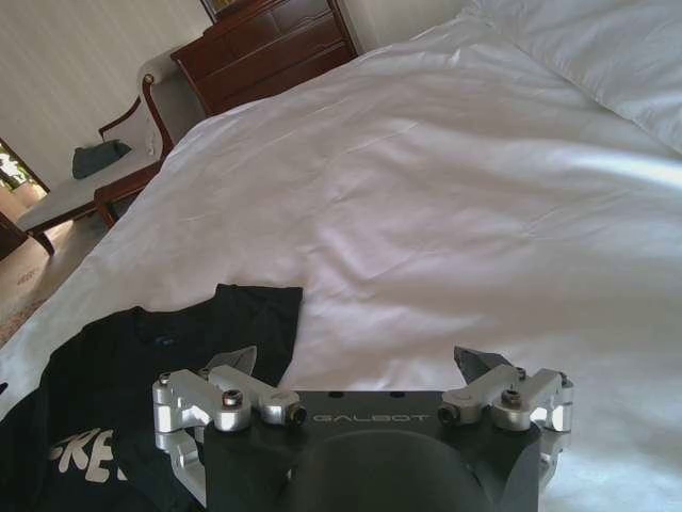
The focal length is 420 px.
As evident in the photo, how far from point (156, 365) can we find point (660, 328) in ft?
1.708

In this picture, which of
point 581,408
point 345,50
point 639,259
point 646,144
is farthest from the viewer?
point 345,50

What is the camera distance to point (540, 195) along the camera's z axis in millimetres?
449

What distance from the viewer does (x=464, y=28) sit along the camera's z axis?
1113mm

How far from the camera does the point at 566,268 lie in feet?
1.198

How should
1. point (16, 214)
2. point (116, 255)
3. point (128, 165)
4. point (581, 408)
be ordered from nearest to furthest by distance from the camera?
1. point (581, 408)
2. point (116, 255)
3. point (128, 165)
4. point (16, 214)

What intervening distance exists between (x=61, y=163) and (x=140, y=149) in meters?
1.035

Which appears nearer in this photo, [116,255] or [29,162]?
[116,255]

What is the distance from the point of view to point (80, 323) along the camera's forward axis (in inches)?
26.61

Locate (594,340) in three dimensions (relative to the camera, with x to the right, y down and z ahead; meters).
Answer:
(0.187, 0.059, 0.300)

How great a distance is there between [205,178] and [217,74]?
2.162m

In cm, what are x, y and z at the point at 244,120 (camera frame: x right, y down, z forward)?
(-29.4, -44.7, 133.2)

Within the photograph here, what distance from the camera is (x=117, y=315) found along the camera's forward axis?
616 millimetres

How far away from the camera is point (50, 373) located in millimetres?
545

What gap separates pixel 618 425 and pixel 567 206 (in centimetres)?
23.9

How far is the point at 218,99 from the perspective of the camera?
2.930 m

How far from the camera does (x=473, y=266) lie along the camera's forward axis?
0.418m

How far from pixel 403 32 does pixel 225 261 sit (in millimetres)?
2942

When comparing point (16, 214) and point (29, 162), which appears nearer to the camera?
point (29, 162)

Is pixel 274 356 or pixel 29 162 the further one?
pixel 29 162

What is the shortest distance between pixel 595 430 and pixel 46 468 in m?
0.517

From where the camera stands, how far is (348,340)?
421 millimetres

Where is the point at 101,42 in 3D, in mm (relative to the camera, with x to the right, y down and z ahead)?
(-1798, -1669, 3167)
